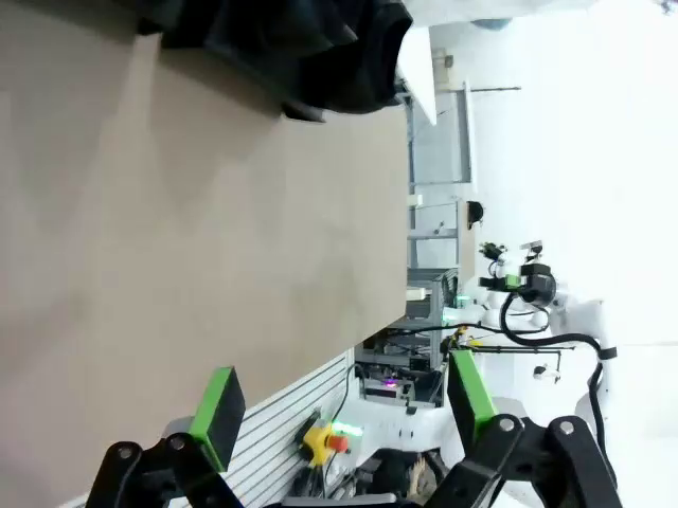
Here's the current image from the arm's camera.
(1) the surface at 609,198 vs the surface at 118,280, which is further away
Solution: the surface at 609,198
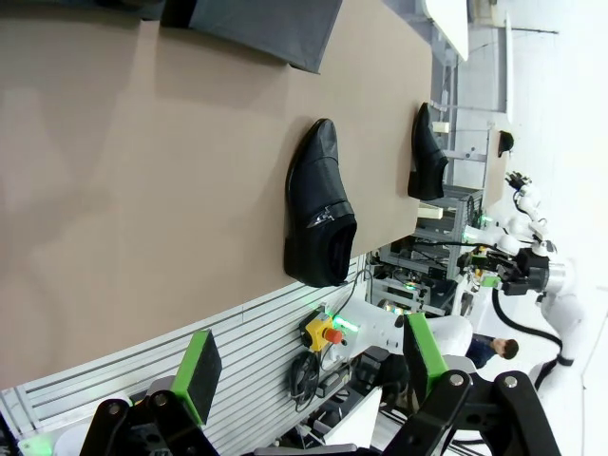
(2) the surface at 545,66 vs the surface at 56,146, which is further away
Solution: the surface at 545,66
